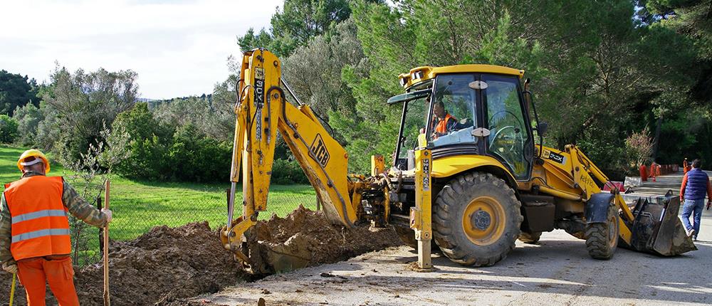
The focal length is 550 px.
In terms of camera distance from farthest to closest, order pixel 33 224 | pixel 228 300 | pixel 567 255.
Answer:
pixel 567 255
pixel 228 300
pixel 33 224

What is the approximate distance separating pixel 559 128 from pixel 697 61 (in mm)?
8919

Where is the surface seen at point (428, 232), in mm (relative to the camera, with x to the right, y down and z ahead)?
(905, 984, 6789)

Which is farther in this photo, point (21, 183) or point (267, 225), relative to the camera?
point (267, 225)

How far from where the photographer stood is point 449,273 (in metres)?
6.88

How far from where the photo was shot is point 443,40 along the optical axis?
1630 centimetres

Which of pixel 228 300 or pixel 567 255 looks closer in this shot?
pixel 228 300

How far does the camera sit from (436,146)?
7.44m

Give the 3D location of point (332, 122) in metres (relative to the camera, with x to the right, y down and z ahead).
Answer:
(-0.87, -1.10, 19.97)

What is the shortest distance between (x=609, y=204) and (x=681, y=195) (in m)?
3.23

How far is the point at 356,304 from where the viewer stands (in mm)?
5441

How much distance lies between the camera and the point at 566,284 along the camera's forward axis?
6.54 m

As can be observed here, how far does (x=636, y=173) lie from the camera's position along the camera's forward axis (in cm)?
2928

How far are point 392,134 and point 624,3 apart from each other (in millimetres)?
11178

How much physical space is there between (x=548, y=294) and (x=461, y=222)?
1379 mm

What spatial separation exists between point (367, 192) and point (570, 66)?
40.4 feet

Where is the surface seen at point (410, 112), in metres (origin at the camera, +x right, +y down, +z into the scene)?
(0.82, -0.62, 8.28)

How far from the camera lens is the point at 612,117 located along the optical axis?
2584 cm

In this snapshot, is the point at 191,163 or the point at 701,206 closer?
the point at 701,206

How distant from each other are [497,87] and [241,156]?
3.65 metres

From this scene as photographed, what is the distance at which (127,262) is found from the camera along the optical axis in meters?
6.01

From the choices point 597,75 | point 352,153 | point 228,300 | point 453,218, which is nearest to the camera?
point 228,300

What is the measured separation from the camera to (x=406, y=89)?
8.30 meters
